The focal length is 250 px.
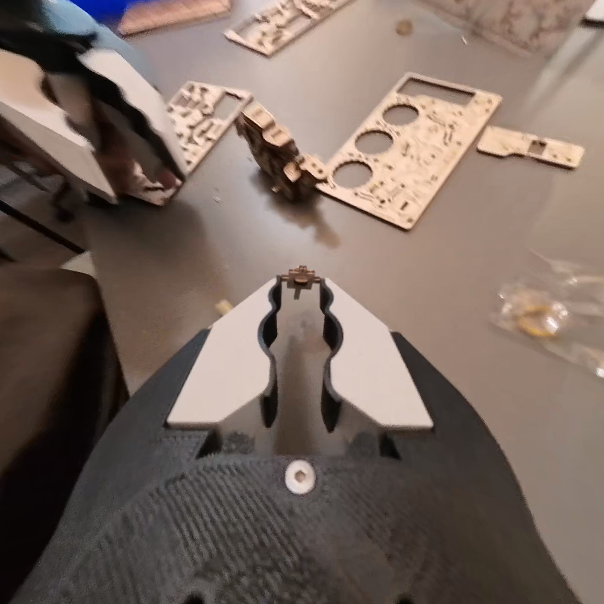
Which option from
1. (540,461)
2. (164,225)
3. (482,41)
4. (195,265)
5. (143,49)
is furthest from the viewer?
(143,49)

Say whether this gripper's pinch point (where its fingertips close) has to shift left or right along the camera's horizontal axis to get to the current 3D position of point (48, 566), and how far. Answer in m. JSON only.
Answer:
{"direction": "left", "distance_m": 0.042}

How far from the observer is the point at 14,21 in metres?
0.137

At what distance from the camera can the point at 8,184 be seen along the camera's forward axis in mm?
1482

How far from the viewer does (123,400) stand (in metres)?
0.180

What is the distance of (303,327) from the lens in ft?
0.563

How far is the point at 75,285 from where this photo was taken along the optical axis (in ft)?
0.771

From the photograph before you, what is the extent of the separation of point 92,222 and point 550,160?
389 mm

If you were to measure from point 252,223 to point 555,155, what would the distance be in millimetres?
239

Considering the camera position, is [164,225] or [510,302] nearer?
[510,302]

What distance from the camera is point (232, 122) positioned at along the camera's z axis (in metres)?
0.269

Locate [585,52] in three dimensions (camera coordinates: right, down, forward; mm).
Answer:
(260, -230, 233)

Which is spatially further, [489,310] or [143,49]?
[143,49]

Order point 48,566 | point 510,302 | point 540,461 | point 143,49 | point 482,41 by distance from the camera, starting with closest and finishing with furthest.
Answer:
point 48,566 → point 540,461 → point 510,302 → point 482,41 → point 143,49

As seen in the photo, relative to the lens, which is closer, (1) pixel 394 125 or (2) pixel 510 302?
(2) pixel 510 302

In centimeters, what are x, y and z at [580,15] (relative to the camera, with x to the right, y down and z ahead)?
(22.8, -23.4, 20.7)

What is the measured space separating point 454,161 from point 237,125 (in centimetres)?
17.8

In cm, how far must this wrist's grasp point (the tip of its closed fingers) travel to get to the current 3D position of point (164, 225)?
15.2

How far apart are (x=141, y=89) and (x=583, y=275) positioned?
29.4 centimetres

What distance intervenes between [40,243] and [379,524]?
6.069 feet

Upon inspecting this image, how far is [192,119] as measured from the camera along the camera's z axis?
0.905 ft

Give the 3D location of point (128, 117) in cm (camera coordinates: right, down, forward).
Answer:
(-10.2, -10.8, 14.9)

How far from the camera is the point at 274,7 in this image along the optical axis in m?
0.344

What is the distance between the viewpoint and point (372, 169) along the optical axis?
0.213m

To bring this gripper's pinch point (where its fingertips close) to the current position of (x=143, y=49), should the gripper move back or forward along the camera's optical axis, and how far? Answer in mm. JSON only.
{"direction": "forward", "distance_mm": 203}

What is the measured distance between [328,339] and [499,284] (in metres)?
0.131

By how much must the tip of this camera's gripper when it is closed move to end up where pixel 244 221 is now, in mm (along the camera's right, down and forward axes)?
(-48, -54, 61)
